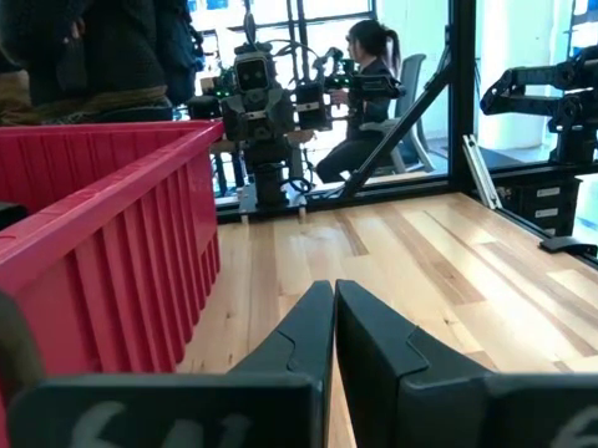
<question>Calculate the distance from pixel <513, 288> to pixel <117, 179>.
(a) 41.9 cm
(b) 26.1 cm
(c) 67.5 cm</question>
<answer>a</answer>
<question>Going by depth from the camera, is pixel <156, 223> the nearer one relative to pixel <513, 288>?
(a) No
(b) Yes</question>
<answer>b</answer>
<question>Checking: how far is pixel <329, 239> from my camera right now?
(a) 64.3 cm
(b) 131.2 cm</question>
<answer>a</answer>
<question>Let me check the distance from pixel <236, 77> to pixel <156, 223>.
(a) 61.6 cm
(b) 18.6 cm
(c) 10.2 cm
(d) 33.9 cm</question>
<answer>d</answer>
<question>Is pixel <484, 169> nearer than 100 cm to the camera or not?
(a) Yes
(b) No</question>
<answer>a</answer>
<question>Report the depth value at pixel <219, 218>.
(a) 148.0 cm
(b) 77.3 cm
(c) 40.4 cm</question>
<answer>b</answer>
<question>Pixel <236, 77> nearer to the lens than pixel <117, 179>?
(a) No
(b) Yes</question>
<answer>a</answer>
